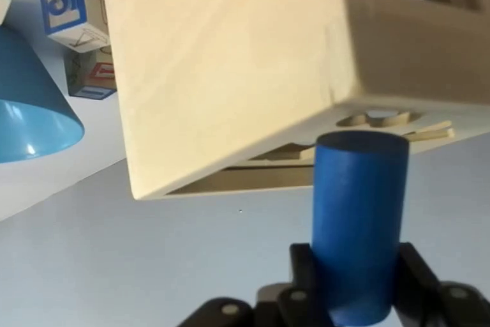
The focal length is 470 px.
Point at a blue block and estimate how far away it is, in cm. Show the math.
Location: (360, 201)
Endpoints: (312, 225), (400, 232)
Size in pixels = sqrt((400 - 312)^2 + (232 - 225)^2) = 88 px
Real size: about 2.8 cm
Distance from the camera = focal length * real size / size in pixels = 470 * 2.8 / 88 = 15.0 cm
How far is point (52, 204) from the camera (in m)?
0.952
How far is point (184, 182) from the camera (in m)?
0.177
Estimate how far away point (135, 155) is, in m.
0.200
